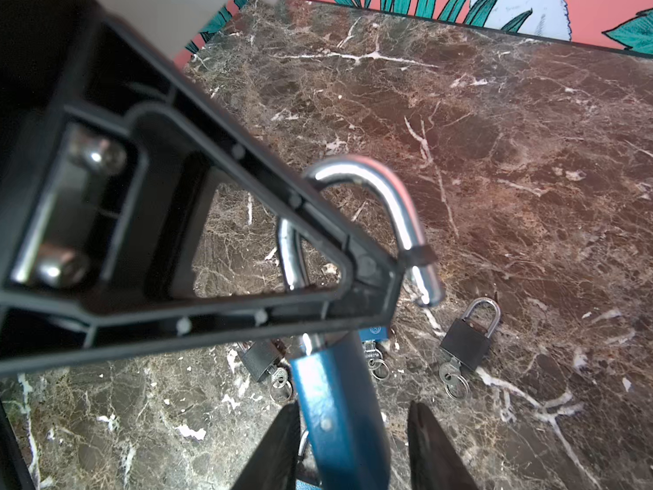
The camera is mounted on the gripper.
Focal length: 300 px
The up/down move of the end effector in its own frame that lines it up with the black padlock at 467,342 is 8.5 cm down.
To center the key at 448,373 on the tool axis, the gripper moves 8.2 cm right and 10.6 cm down.
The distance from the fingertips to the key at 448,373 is 17.4 cm.
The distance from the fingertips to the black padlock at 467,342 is 17.8 cm.
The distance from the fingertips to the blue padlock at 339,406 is 1.9 cm.
